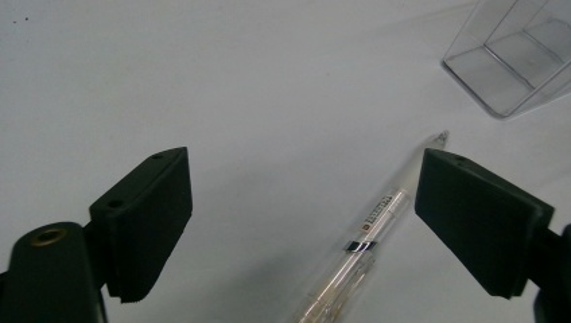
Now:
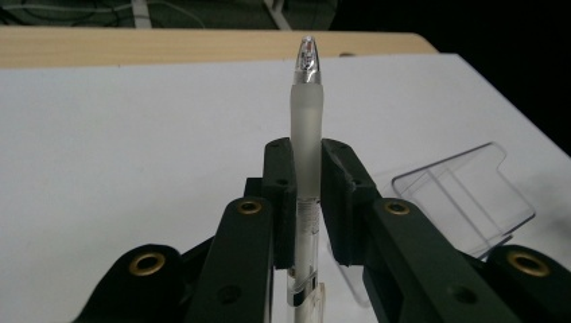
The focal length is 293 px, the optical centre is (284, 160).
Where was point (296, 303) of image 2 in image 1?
moved
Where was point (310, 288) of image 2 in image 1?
moved
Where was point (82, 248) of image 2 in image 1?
[177, 73]
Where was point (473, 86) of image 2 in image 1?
out of view
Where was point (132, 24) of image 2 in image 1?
out of view
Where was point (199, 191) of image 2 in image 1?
[284, 24]
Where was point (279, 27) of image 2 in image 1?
out of view
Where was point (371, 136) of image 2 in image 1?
out of view
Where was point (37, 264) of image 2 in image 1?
[139, 85]
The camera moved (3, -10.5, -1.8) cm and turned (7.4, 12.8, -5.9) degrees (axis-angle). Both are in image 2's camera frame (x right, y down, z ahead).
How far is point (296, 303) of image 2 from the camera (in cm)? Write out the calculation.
Same point in image 1: it moved, so can't triangulate
Estimated depth ≈ 11.5 cm
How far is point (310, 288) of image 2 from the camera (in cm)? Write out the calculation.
Same point in image 1: it moved, so can't triangulate
Estimated depth ≈ 11.8 cm
